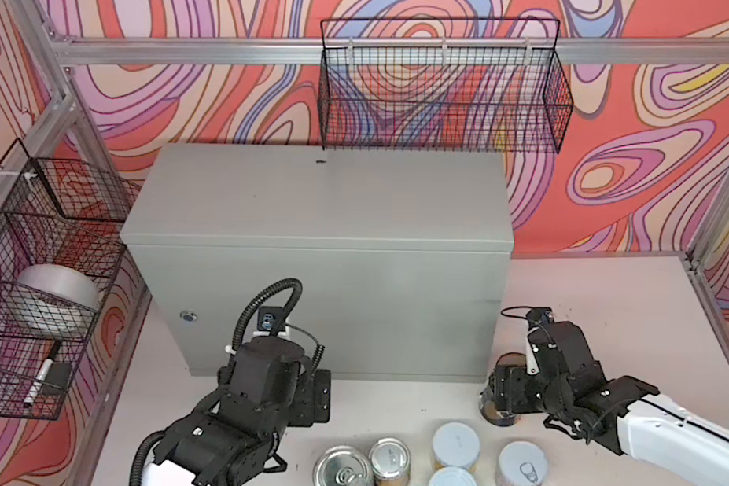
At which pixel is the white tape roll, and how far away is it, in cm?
(46, 297), 70.4 cm
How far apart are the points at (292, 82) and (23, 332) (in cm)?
57.5
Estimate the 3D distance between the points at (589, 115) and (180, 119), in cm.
73.9
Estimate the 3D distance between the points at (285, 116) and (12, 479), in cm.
72.1
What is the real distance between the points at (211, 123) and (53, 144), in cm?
26.4
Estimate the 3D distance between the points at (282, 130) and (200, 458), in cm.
71.9
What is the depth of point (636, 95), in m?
1.02
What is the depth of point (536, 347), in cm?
70.8
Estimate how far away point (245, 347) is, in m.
0.57
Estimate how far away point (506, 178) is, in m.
1.15
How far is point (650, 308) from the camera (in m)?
1.16
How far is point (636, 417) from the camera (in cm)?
59.9
